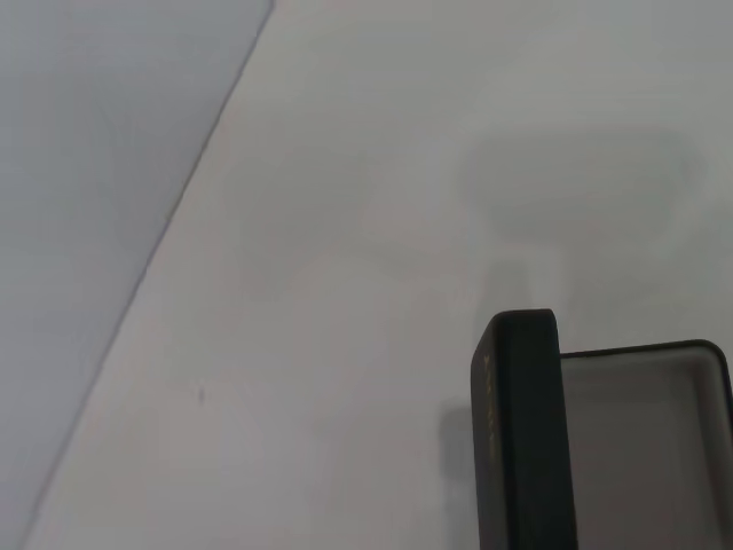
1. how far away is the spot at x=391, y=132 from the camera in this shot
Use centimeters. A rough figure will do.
roughly 39 cm
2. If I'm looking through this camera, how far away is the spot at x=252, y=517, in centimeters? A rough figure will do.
roughly 33 cm
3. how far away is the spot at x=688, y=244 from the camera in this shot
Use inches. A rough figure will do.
roughly 12 in
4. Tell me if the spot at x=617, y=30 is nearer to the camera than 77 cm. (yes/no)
yes
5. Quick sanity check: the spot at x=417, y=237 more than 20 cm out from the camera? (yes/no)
yes
